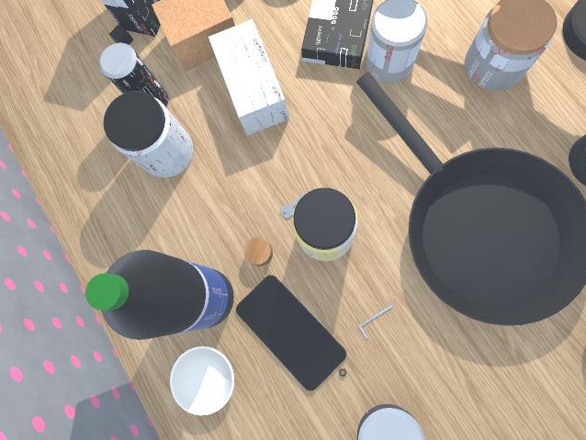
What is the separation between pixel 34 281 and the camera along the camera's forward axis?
23.02 inches

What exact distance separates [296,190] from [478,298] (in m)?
0.301

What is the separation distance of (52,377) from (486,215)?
0.597 metres

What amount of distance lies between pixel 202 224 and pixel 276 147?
16.6 cm

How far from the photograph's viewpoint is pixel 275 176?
0.703 meters

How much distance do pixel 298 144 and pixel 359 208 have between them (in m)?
0.137

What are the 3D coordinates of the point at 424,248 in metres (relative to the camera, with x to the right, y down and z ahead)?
(0.189, 0.041, 0.661)

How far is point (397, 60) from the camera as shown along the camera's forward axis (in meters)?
0.646

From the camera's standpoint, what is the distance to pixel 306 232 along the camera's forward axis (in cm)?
55.2

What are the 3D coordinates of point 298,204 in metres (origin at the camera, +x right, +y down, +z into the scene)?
(0.007, -0.019, 0.559)

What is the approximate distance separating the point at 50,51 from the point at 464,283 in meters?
0.772

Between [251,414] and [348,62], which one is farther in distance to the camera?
[348,62]

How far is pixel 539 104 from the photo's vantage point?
2.263 feet

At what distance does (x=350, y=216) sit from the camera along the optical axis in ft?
1.808

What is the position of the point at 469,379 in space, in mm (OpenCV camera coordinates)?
(240, 216, 628)

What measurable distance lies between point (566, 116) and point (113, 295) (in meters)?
0.668

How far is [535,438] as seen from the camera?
0.609m

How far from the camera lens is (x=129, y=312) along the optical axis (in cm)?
40.2

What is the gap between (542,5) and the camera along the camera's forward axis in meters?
0.599
